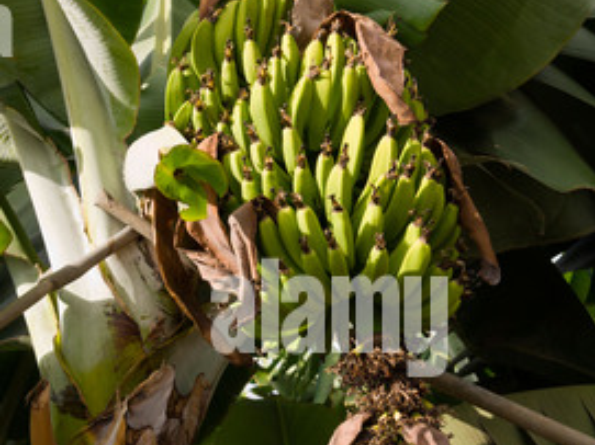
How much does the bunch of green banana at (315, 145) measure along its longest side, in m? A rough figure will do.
~0.6 metres.

